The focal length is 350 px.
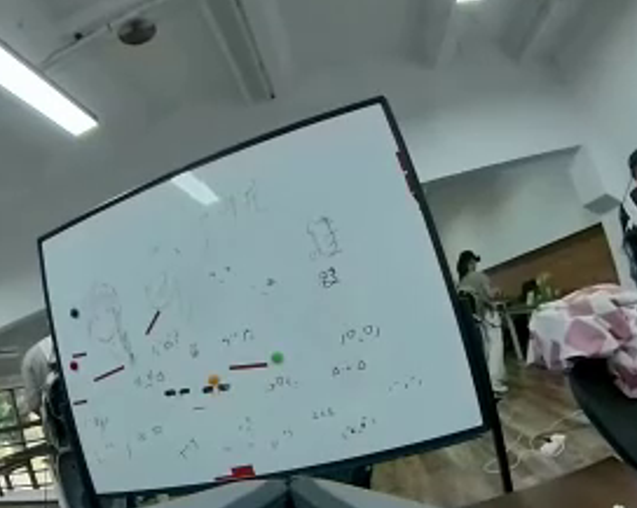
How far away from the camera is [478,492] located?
1743 mm

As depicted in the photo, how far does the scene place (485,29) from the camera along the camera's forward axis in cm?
320.0

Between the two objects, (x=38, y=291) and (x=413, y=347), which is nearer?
(x=413, y=347)

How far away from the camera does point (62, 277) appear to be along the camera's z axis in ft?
3.29

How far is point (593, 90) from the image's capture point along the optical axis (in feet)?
9.55

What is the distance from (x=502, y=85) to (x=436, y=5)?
1053mm

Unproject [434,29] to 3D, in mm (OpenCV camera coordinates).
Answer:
(1064, -2073, 2997)

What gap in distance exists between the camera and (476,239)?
3.71 metres

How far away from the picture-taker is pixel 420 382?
2.656ft

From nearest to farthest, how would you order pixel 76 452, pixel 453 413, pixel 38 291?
pixel 453 413 → pixel 76 452 → pixel 38 291

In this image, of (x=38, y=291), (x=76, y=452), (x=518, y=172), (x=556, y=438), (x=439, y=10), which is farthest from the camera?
(x=518, y=172)

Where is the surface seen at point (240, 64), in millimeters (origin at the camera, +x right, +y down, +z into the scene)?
(-655, -1667, 2926)

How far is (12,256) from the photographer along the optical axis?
3202 mm

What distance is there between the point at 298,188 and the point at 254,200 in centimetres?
12.5

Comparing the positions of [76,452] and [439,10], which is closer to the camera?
[76,452]

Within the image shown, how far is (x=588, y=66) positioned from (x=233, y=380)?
161.25 inches

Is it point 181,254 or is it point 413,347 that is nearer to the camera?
point 413,347

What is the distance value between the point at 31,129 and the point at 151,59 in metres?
1.46

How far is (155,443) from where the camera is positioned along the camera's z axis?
2.830 ft

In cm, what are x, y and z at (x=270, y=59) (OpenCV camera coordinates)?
(-39.9, -172.4, 298.2)

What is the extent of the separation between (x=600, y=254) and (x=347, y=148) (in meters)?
3.85

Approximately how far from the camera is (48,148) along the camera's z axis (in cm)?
319.9

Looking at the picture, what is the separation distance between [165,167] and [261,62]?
132.9cm
